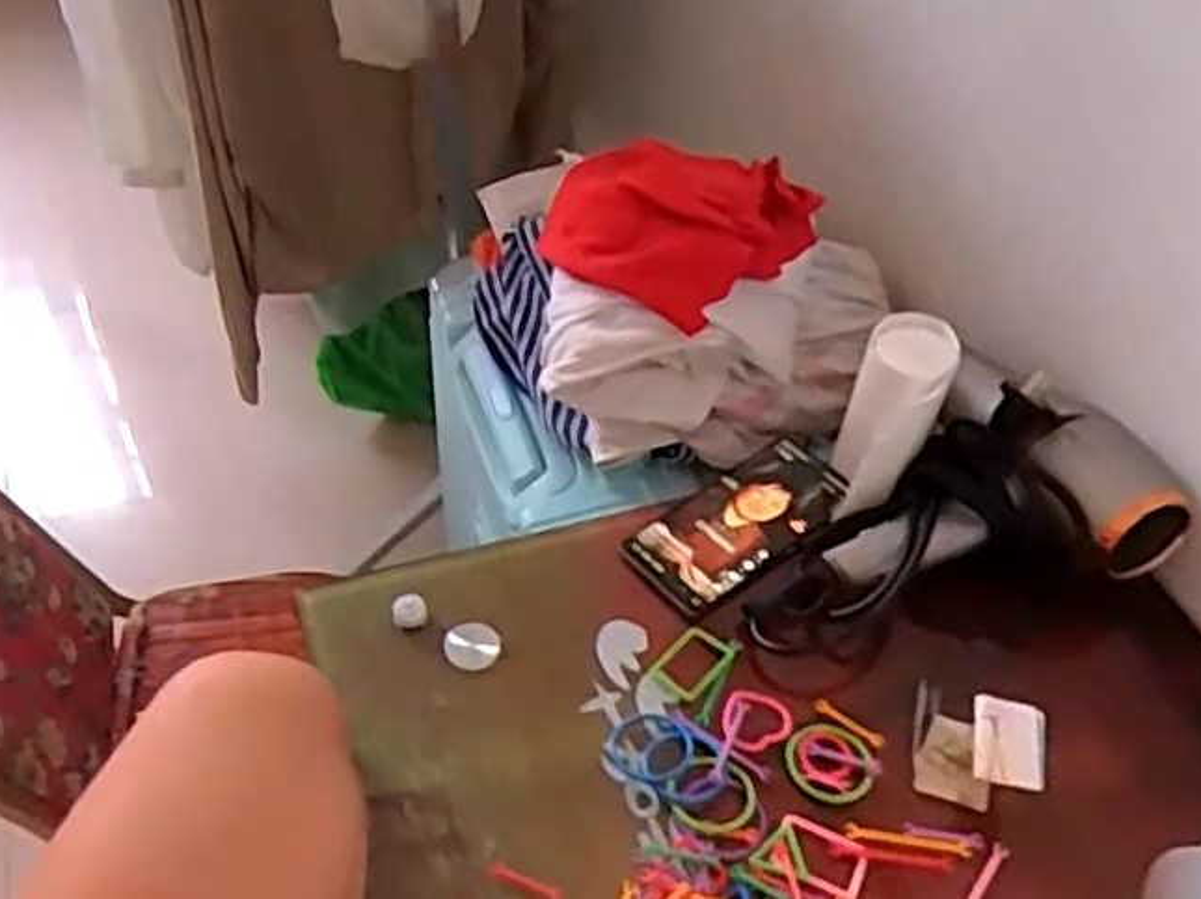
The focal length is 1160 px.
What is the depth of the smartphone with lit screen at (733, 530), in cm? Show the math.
Edge pixels: (651, 587), (828, 461)
Physical size ≈ 14.6 cm
Size in the image = √((828 − 651)² + (587 − 461)²) = 217 px
Depth = focal length × physical size / size in the image = 1160 × 14.6 / 217 = 78.0 cm
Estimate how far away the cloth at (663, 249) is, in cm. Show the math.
Edge pixels: (539, 239), (817, 239)
Physical size ≈ 20.4 cm
Size in the image = 817 − 539 = 278 px
Depth = focal length × physical size / size in the image = 1160 × 20.4 / 278 = 85.1 cm
